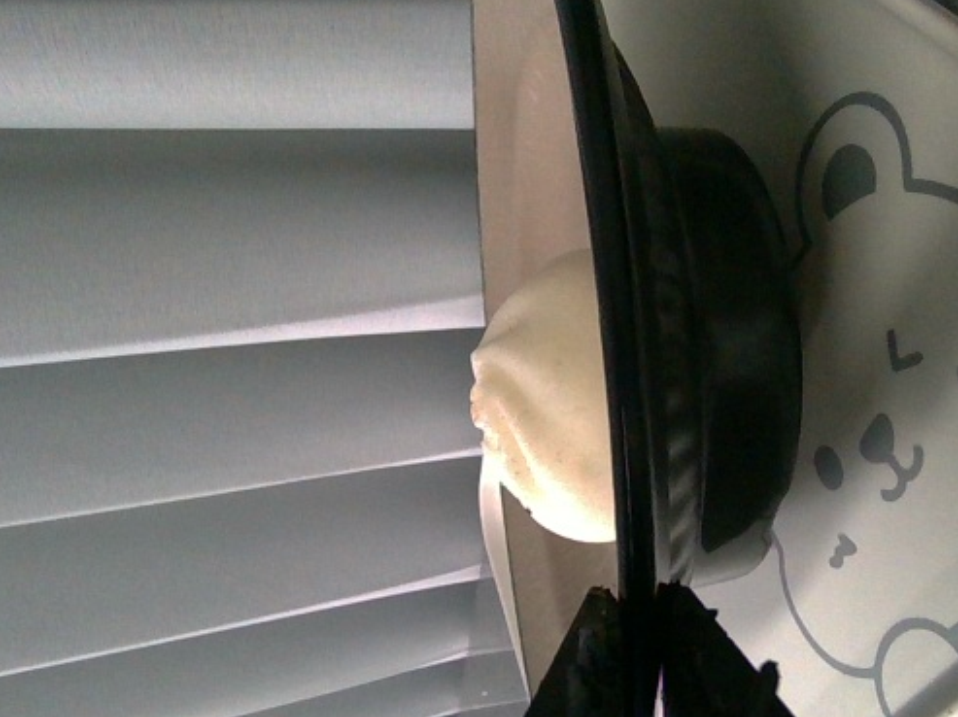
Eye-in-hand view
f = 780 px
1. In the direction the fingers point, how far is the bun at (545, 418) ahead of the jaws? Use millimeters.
About 63 mm
